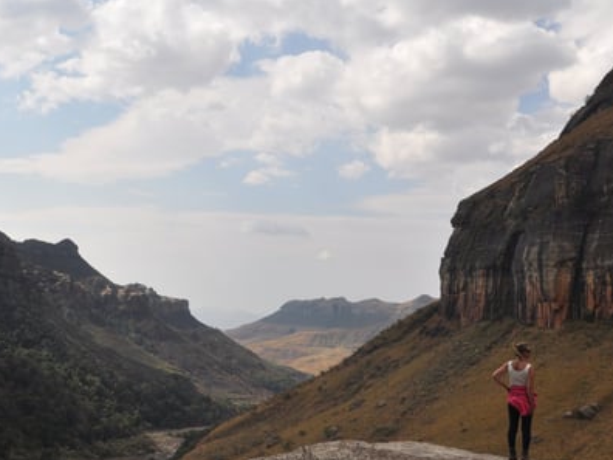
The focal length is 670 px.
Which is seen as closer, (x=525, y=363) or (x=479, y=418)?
(x=525, y=363)

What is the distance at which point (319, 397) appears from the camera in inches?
3094

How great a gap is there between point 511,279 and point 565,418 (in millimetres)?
25316

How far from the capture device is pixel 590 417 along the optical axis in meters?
43.7

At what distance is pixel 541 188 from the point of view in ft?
216

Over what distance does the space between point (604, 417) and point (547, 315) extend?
18.3 meters

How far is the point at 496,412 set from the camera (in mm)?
50202

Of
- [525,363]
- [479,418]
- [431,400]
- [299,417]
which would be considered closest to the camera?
[525,363]

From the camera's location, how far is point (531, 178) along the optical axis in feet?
225

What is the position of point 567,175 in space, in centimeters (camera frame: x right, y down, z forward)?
(2446, -507, 6174)

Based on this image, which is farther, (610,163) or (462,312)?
(462,312)

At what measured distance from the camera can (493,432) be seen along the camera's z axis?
46.9 m

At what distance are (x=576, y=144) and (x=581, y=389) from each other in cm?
2827

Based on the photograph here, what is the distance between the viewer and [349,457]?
449 inches

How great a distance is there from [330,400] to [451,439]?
28213 mm

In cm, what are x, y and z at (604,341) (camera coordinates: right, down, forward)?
(2397, 896, 5256)

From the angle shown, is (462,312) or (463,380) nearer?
(463,380)

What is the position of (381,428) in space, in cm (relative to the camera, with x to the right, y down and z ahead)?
(673, 1770, 5912)

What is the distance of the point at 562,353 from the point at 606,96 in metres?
35.2

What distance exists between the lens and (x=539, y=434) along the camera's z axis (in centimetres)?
4429

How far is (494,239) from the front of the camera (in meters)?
72.1

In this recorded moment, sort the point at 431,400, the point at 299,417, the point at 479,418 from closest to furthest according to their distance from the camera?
the point at 479,418 < the point at 431,400 < the point at 299,417

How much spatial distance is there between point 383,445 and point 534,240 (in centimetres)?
5472
